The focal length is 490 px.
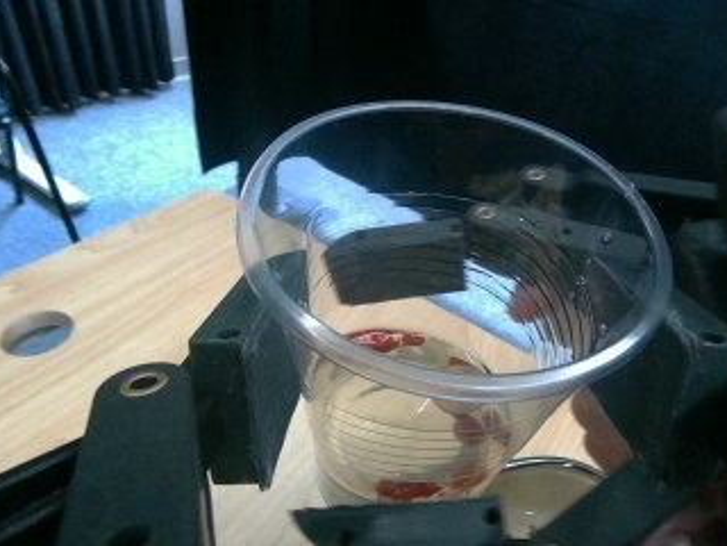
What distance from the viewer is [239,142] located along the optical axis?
1.505 meters

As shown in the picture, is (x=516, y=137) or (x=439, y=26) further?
(x=439, y=26)

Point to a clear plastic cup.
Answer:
[453,285]

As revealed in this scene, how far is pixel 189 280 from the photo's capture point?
1.569 ft

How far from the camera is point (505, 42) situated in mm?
1099

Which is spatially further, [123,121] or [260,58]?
[123,121]

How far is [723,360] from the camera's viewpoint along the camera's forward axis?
6.9cm

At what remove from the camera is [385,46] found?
1296 millimetres

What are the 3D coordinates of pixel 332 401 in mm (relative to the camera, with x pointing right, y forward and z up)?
(-5, 80, -21)

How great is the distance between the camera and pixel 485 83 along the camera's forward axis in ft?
3.833

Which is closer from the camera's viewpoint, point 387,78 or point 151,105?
point 387,78

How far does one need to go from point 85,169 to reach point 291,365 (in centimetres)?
197.7

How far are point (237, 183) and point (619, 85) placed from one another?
1.159m

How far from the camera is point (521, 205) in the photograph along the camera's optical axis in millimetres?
117

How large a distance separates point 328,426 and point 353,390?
20 millimetres

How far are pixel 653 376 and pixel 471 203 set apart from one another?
63 millimetres

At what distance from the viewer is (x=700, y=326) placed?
74 millimetres

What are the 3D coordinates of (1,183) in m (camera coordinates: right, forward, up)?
(-1.150, 1.649, 0.286)
